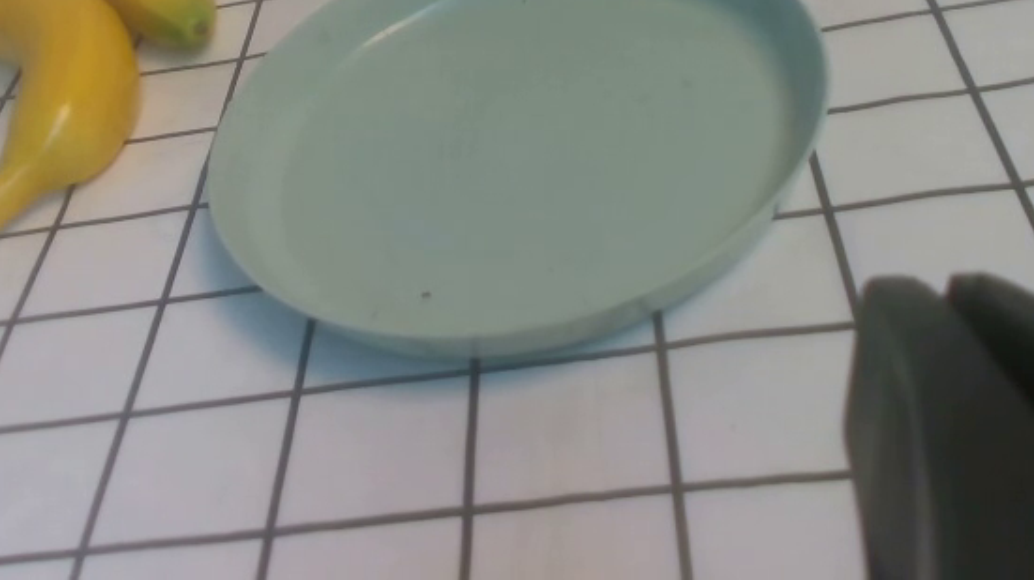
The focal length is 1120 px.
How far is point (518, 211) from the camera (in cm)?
31.8
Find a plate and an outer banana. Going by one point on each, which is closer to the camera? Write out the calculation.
Plate: pixel (537, 130), depth: about 34.3 cm
Outer banana: pixel (12, 8), depth: about 40.7 cm
Compare the depths: 34.3 < 40.7
Closer: plate
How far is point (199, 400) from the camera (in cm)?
29.5
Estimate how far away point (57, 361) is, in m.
0.32
